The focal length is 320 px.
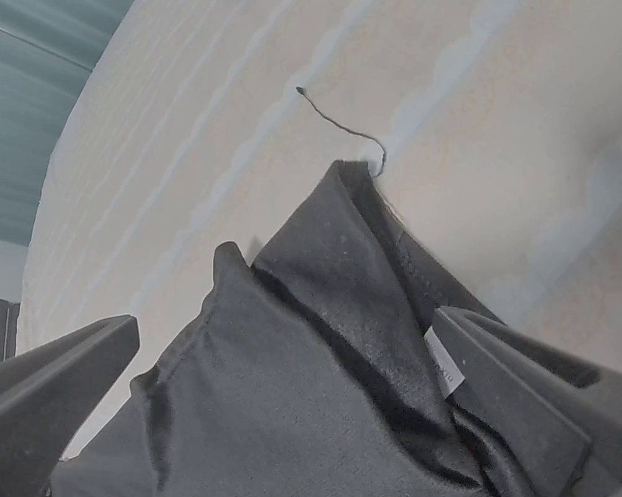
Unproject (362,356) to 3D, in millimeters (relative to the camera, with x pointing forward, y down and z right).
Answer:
(118, 39, 19)

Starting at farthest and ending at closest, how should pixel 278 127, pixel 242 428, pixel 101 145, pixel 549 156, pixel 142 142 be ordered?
1. pixel 101 145
2. pixel 142 142
3. pixel 278 127
4. pixel 242 428
5. pixel 549 156

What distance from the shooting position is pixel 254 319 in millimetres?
154

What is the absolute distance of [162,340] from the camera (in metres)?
0.225

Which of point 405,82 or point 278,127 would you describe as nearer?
point 405,82

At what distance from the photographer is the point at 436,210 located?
119 millimetres

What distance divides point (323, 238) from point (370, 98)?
0.230 ft

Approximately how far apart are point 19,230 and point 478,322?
271.5cm

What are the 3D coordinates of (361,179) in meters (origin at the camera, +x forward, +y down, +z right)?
(0.135, -0.028, 0.022)

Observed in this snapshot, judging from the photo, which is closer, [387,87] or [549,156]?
[549,156]

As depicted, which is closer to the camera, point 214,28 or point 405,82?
point 405,82

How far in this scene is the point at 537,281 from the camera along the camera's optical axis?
95mm

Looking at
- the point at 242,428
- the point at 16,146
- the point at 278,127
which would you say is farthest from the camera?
the point at 16,146

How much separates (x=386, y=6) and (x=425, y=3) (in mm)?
24

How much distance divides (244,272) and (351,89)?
0.107 meters

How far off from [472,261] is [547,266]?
0.025m

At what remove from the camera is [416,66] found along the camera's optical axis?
0.127 meters

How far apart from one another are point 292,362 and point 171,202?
176mm

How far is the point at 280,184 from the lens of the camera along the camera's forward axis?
172 millimetres

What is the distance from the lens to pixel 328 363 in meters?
0.125

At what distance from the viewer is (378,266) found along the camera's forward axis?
120 millimetres

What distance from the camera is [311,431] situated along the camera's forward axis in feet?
0.409

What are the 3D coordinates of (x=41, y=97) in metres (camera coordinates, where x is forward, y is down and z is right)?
(1.156, -0.672, -1.354)
